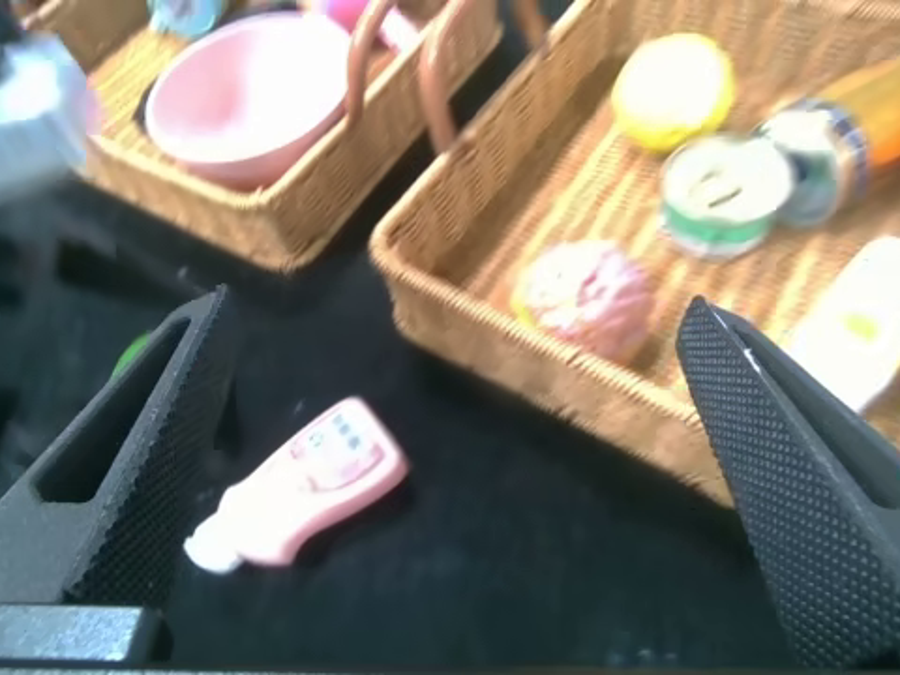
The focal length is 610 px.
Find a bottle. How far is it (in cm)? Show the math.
Position in the image: (300, 482)
Edges: (203, 567), (387, 428)
Span in pixels = sqrt((387 - 203)^2 + (567 - 428)^2) = 231 px
Physical span ≈ 11.6 cm
Depth = focal length * physical span / span in pixels = 610 * 11.6 / 231 = 30.6 cm
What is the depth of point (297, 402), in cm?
36.7
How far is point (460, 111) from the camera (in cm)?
48.0
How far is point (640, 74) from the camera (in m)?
0.378
